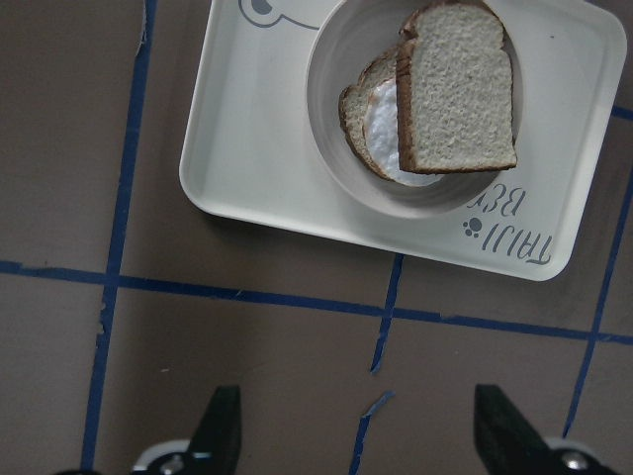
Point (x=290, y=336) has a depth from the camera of 403 mm.
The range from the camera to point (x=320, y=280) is 404 mm.
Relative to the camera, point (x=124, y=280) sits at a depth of 365 mm.
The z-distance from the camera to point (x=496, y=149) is 362 mm.
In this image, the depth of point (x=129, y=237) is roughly 360 mm.
